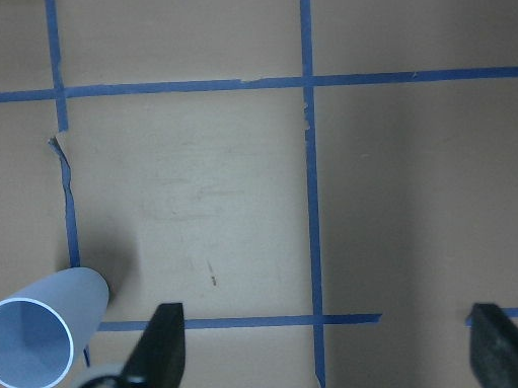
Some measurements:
the cup at <31, 334> left/right of gripper: left
the cup at <31, 334> forward distance from tips along the approach axis (centimetres): 21.8
